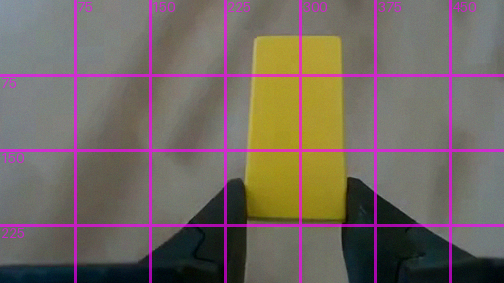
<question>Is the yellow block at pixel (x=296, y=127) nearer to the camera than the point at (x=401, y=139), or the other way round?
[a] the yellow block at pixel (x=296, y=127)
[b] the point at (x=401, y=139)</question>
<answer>[a] the yellow block at pixel (x=296, y=127)</answer>
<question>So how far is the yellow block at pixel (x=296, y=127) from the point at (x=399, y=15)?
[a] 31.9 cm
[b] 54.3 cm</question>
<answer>[a] 31.9 cm</answer>
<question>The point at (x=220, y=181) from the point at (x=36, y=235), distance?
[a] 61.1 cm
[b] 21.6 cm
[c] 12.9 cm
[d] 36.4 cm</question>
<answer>[c] 12.9 cm</answer>
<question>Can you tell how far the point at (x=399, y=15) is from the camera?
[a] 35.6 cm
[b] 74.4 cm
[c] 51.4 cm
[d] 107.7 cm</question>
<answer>[a] 35.6 cm</answer>
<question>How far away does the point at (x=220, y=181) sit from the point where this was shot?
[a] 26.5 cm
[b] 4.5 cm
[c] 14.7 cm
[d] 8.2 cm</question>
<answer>[a] 26.5 cm</answer>
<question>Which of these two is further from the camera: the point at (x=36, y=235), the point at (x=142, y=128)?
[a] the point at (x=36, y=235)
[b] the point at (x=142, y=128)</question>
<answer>[b] the point at (x=142, y=128)</answer>
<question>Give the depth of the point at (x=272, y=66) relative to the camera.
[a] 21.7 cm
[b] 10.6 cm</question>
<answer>[b] 10.6 cm</answer>
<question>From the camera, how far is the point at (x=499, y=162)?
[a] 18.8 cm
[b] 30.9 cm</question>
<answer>[b] 30.9 cm</answer>
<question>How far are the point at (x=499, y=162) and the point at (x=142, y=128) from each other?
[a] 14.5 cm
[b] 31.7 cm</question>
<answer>[b] 31.7 cm</answer>
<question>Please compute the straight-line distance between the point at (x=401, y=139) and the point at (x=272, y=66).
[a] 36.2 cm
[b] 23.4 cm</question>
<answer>[b] 23.4 cm</answer>
